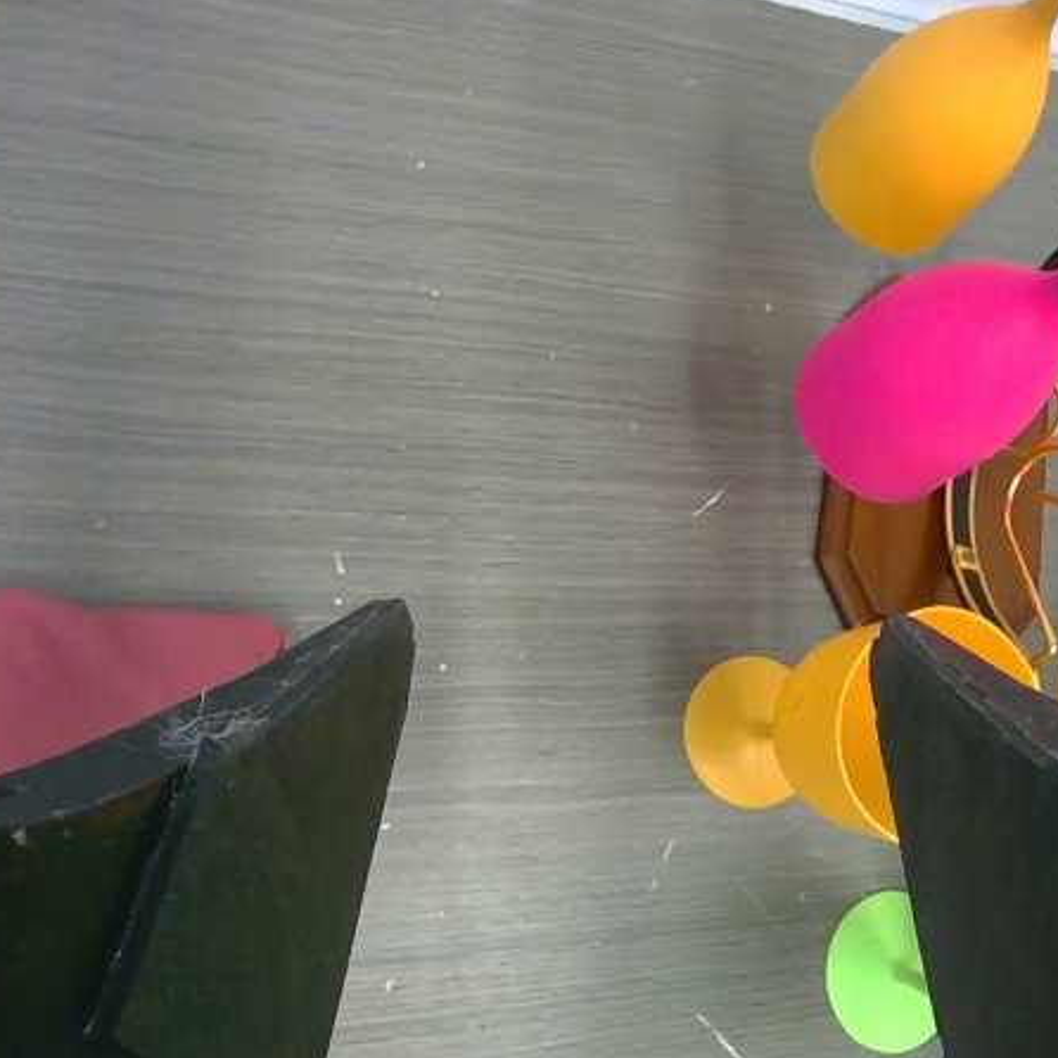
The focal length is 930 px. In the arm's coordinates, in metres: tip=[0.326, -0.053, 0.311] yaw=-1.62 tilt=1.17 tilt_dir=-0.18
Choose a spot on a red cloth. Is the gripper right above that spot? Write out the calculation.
Red cloth: pixel (13, 677)
Where the gripper would land: (454, 716)
Error right in the picture ≈ -0.171 m
Error up in the picture ≈ 0.010 m
Picture right, in the arm's axes = (cos(yaw), sin(yaw)) = (cos(-1.62), sin(-1.62)) = (-0.049, -0.999)
Picture up, in the arm's axes = (-sin(yaw), cos(yaw)) = (0.999, -0.049)
Move = error right * picture right + error up * picture up = -0.171 * (-0.049, -0.999) + 0.010 * (0.999, -0.049) = (0.018, 0.170) m
Goal = tip + move = (0.326, -0.053) + (0.018, 0.170) = (0.344, 0.117) m
Distance to move = sqrt(0.018^2 + 0.170^2) = 0.171 m
Lined up (within 0.02 m)? 0.171 >= 0.02, so no
